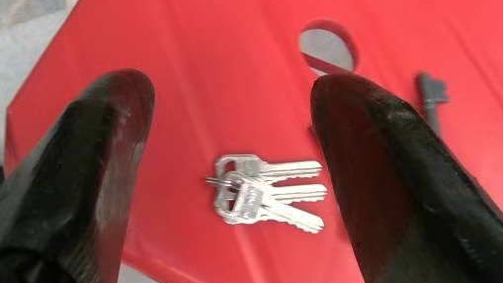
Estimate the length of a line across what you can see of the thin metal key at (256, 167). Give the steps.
Physical span ≈ 4.5 cm
Endpoints: (215, 164), (319, 174)
Apparent span = √((319 - 215)² + (174 - 164)²) = 104 px
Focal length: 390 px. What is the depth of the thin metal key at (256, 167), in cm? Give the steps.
Distance = focal length · physical span / apparent span = 390 · 4.5 / 104 = 16.9 cm
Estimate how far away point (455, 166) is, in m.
0.061
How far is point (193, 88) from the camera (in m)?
0.185
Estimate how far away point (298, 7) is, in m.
0.202
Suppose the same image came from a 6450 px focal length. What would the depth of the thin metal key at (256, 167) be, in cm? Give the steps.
Distance = focal length · physical span / apparent span = 6450 · 4.5 / 104 = 279.1 cm
